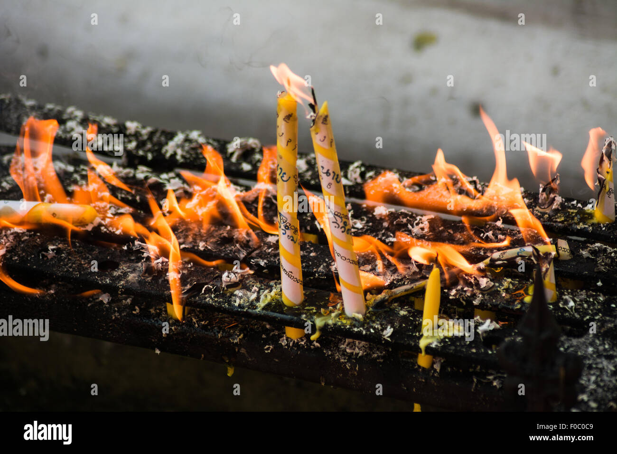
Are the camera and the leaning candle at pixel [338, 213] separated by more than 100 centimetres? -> no
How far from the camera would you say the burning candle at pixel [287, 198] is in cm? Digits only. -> 80.3
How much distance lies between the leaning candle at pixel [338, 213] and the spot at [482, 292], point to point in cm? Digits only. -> 18.2
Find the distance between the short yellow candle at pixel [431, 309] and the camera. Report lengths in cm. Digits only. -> 81.0
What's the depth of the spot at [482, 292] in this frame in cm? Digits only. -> 86.6
